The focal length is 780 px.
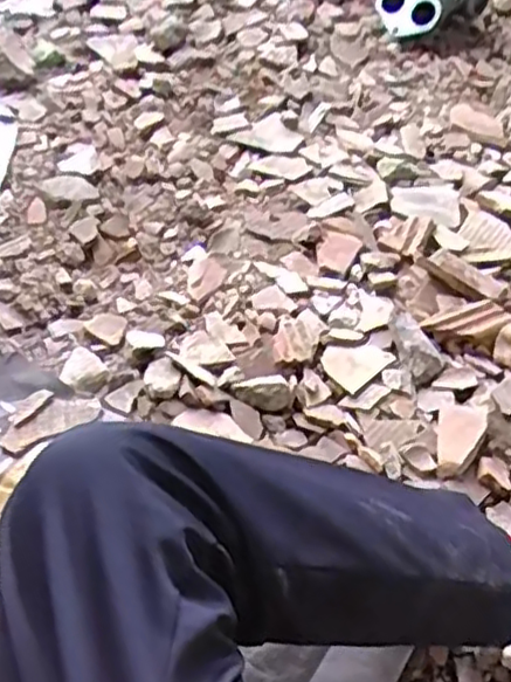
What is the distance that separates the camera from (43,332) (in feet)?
2.652

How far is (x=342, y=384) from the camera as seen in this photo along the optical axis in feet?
2.567

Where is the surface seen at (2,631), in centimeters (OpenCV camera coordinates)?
(-13.8, 15.9, 42.2)

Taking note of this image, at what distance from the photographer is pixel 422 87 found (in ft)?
3.615

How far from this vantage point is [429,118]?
106.3 cm

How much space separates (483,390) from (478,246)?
8.16 inches

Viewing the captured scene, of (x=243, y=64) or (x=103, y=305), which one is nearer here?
(x=103, y=305)

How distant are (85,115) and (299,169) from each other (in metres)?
0.277

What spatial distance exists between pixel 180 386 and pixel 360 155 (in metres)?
0.428

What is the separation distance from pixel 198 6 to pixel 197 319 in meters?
0.585

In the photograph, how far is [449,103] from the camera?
1.085 metres

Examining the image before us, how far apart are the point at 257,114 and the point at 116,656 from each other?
0.806 metres

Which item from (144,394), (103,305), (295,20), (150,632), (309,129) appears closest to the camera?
(150,632)

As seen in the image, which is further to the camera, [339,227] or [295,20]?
[295,20]

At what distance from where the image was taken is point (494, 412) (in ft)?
2.443

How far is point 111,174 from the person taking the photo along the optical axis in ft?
3.177

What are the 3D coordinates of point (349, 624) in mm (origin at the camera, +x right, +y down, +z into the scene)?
(63, 192, 516)

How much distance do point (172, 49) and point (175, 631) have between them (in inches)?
35.40

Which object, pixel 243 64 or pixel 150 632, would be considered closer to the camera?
pixel 150 632

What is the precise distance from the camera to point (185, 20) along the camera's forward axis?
1.155 metres

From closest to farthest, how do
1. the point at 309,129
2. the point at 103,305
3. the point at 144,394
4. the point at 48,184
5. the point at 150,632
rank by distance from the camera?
the point at 150,632 → the point at 144,394 → the point at 103,305 → the point at 48,184 → the point at 309,129

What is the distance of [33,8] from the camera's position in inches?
45.53

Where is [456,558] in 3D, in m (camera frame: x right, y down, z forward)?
(0.140, 0.151, 0.528)
